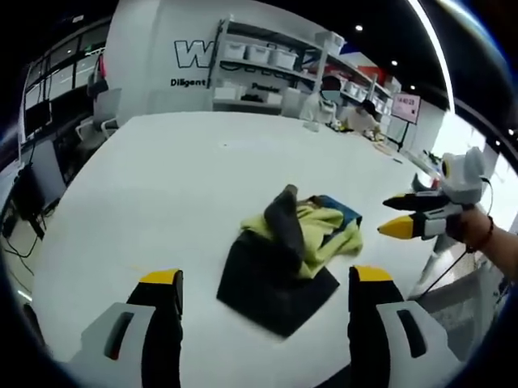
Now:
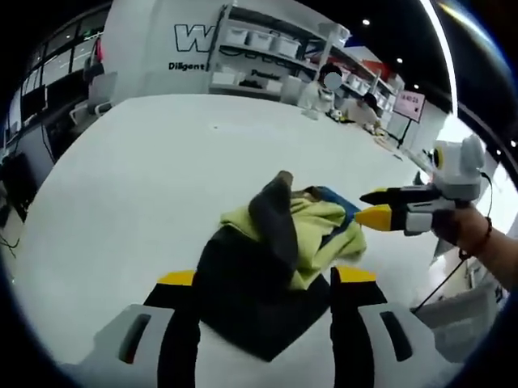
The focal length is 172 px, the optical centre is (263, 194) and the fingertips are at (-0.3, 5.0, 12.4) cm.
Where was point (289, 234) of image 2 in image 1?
[297, 235]
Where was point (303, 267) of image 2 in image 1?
[309, 260]
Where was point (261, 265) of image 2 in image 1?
[276, 259]
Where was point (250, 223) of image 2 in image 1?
[266, 227]
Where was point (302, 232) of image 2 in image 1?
[307, 233]
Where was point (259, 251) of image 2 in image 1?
[274, 249]
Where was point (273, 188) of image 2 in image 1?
[282, 199]
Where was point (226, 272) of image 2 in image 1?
[249, 266]
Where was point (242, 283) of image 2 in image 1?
[261, 273]
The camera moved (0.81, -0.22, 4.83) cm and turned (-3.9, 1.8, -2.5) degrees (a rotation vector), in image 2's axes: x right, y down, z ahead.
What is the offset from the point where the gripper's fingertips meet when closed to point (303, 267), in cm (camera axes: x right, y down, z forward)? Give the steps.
Match in image 1: (309, 260)
Lens distortion: too large to triangulate
Depth by eye ~ 16.1 cm
Right of the camera ~ 4.2 cm
Down from the camera ~ 7.5 cm
Offset = (right, down, depth) - fingertips = (4.2, 7.5, 16.1) - (-0.3, 5.0, 12.4) = (4.5, 2.5, 3.7) cm
Between the fingers? no
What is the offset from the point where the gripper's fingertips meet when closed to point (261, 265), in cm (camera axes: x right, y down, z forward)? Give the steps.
Match in image 1: (276, 259)
Lens distortion: small
Corrected for the turn = (276, 259) rotated by (3.9, -1.8, 2.5) degrees = (268, 246)
Disparity in y = 246 - 265 = -19 px
Pixels from centre = 246 - 194 = 52 px
Depth = (focal length * move down - pixels from centre * move ahead) / disparity = (172 * (-0.22) - 52 * 4.83) / (-19) = (-37.84 - 251.16) / (-19) = -289 / (-19) = 15.2 cm
Right of the camera ~ -0.2 cm
Down from the camera ~ 6.7 cm
Offset = (right, down, depth) - fingertips = (-0.2, 6.7, 15.2) - (-0.3, 5.0, 12.4) = (0.1, 1.7, 2.8) cm
Between the fingers? no
